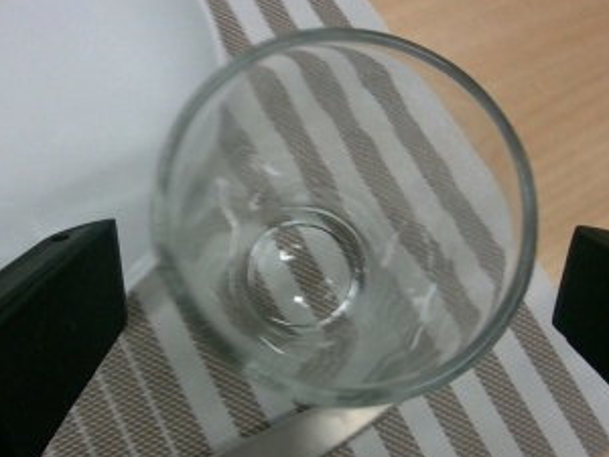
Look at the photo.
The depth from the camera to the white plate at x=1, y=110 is 179mm.
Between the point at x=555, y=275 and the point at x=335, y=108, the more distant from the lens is the point at x=555, y=275.
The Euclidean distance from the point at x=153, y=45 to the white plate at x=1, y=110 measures 68mm.
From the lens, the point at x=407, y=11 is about 209mm away.
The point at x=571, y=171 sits 198mm from the camera.
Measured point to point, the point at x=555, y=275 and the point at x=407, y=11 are 138mm apart.
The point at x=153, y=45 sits 186mm from the camera.
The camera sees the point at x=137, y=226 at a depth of 166mm.
